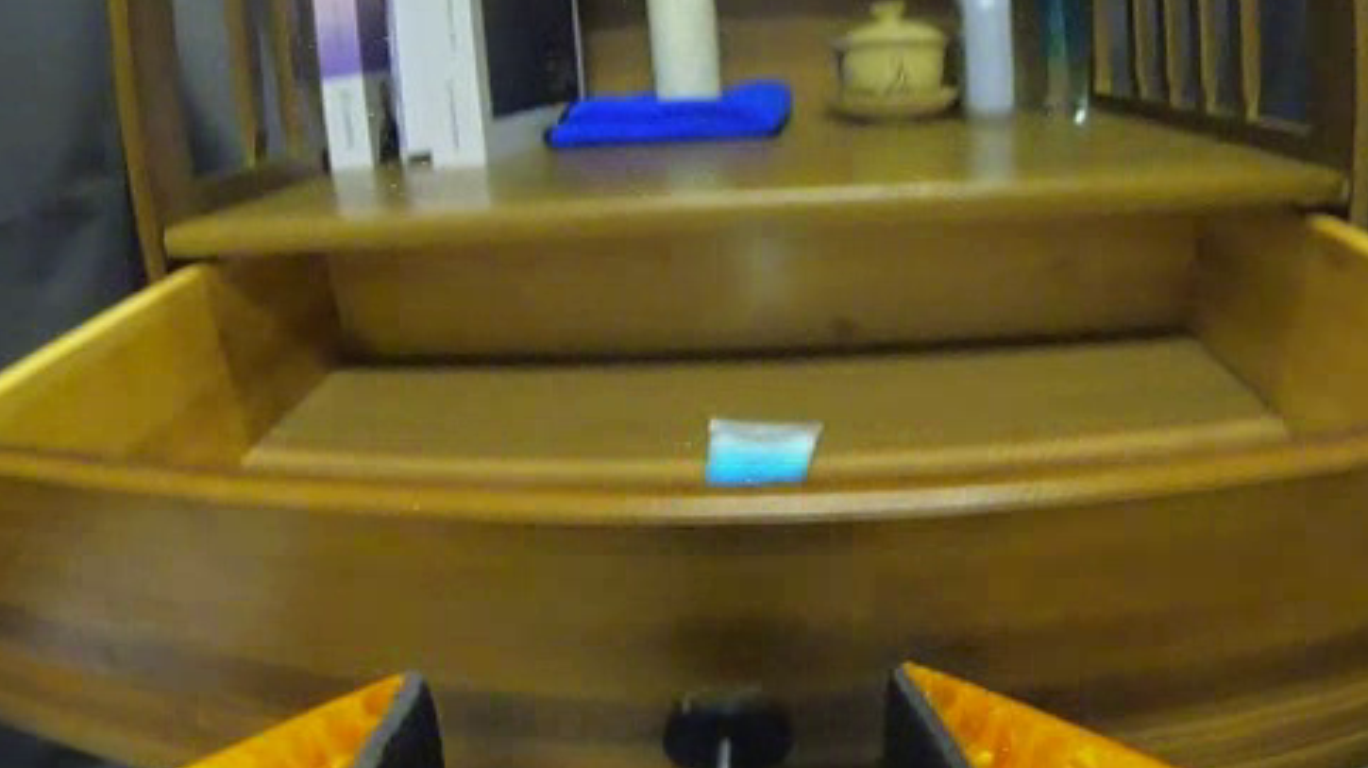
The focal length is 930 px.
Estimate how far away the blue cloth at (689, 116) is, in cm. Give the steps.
True size ≈ 14.5 cm
Endpoints: (549, 131), (792, 106)
Apparent size = √((792 - 549)² + (131 - 106)²) = 244 px
Depth = focal length · true size / apparent size = 930 · 14.5 / 244 = 55.3 cm
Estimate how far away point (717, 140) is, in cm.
52.3
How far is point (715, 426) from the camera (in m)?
0.397
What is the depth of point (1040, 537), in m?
0.150
